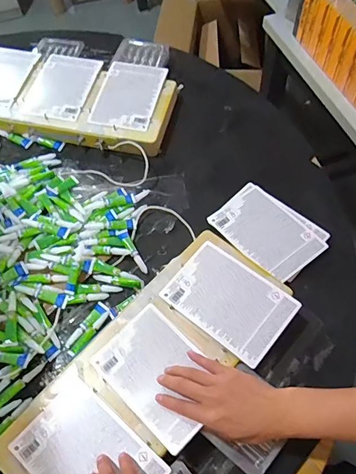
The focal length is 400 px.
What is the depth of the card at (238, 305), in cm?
57.7
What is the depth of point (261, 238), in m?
0.664
